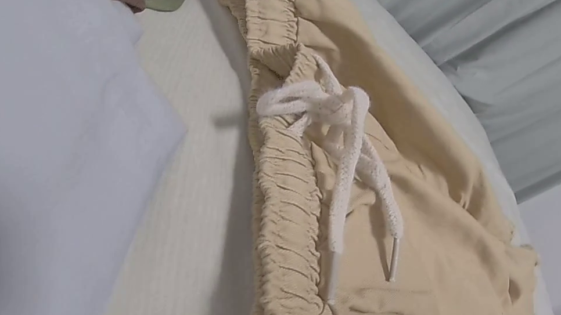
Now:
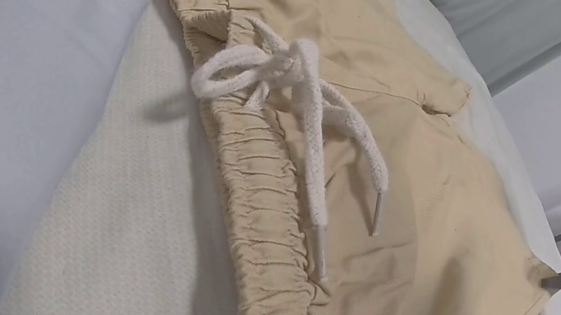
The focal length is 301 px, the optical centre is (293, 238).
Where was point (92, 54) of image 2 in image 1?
[80, 249]
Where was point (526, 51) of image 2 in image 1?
[555, 163]
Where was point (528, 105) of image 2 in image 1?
[552, 216]
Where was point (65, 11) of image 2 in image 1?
[41, 167]
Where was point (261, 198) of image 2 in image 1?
moved
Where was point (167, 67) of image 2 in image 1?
[197, 245]
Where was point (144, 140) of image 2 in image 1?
out of view
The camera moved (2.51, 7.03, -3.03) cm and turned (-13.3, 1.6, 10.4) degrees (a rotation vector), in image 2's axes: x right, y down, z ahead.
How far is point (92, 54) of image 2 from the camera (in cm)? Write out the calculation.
Match in image 1: (80, 249)
Lens distortion: too large to triangulate
Depth by eye ~ 9.3 cm
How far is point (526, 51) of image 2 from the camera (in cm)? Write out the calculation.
Match in image 1: (555, 163)
Lens distortion: too large to triangulate
Depth by eye ~ 134.2 cm
